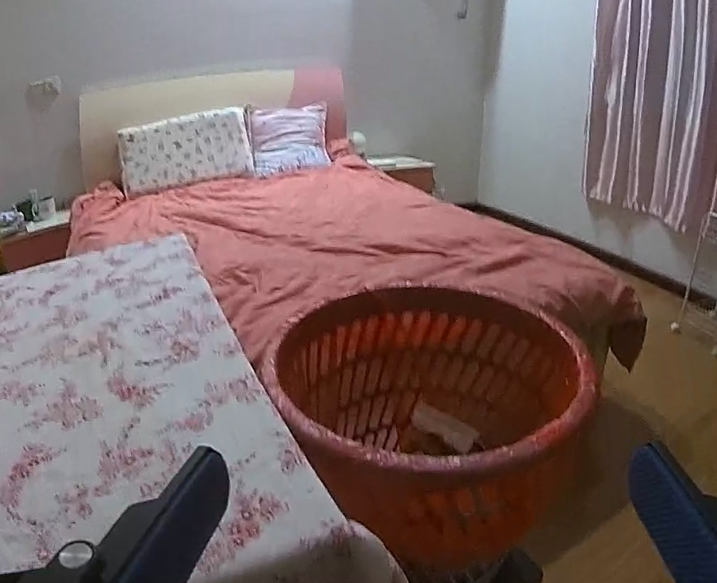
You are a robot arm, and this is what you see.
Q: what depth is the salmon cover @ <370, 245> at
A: 141.2cm.
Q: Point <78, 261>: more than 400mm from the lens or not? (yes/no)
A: Yes.
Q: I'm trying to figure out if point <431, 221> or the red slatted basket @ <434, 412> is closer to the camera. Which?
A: The red slatted basket @ <434, 412>.
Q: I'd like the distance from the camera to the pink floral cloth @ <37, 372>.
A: 35.7cm.
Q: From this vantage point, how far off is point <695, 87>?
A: 177.3cm.
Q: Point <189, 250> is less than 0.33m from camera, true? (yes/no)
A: No.
